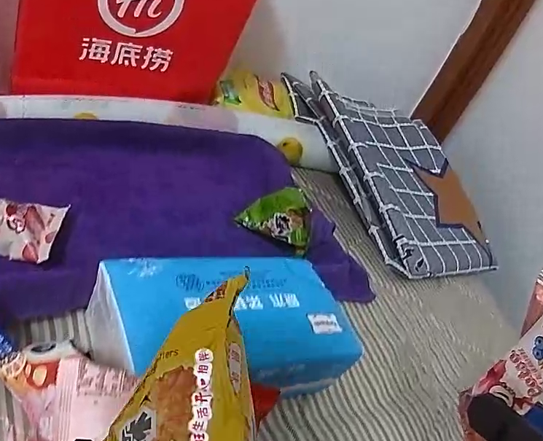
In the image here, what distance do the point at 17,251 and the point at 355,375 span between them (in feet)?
0.896

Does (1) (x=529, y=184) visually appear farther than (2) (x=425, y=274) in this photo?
Yes

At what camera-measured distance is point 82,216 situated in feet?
1.120

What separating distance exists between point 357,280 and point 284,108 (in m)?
0.308

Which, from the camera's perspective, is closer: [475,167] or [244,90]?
[244,90]

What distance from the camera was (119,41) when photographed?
0.423m

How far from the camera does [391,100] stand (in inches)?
31.25

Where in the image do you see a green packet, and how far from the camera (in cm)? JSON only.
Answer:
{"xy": [275, 223], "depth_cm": 38.4}

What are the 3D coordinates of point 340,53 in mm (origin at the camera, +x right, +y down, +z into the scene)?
(116, -269, 680)

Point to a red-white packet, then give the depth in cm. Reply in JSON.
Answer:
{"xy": [12, 225], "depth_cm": 27.2}

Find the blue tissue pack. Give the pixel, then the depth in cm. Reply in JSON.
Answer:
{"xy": [287, 324], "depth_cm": 26.4}

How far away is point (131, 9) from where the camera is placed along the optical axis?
15.89 inches

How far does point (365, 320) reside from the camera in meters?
0.405

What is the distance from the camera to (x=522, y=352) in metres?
0.163

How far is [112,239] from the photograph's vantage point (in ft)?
1.102

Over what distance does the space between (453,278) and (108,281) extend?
472 millimetres

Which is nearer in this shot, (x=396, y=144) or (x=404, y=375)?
(x=404, y=375)

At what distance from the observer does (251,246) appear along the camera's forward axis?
401mm

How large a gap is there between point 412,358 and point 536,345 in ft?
0.838

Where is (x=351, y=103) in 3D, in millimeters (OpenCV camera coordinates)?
(126, -181, 669)
